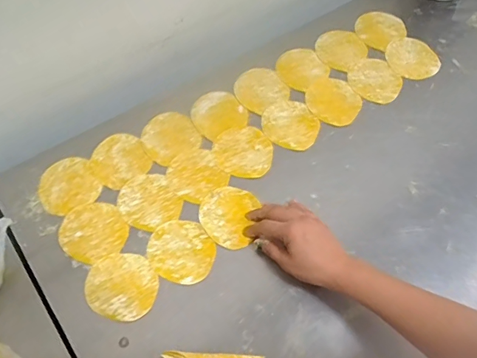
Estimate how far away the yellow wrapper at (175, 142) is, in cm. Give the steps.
Endpoints: (147, 151), (192, 123)
Actual size ≈ 7.5 cm
Apparent size = √((192 - 147)² + (151 - 123)²) = 53 px
Focal length ≈ 440 px
Distance from the camera = focal length × actual size / apparent size = 440 × 7.5 / 53 = 62.3 cm
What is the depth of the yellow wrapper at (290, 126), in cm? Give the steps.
Endpoints: (261, 124), (320, 124)
Actual size ≈ 8.7 cm
Apparent size = 320 - 261 = 59 px
Distance from the camera = focal length × actual size / apparent size = 440 × 8.7 / 59 = 64.9 cm
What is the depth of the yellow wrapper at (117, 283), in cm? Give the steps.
Endpoints: (84, 287), (159, 287)
Actual size ≈ 9.1 cm
Apparent size = 159 - 84 = 75 px
Distance from the camera = focal length × actual size / apparent size = 440 × 9.1 / 75 = 53.4 cm
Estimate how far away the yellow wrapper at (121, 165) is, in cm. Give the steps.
Endpoints: (95, 173), (143, 144)
Actual size ≈ 7.7 cm
Apparent size = √((143 - 95)² + (173 - 144)²) = 56 px
Distance from the camera = focal length × actual size / apparent size = 440 × 7.7 / 56 = 60.5 cm
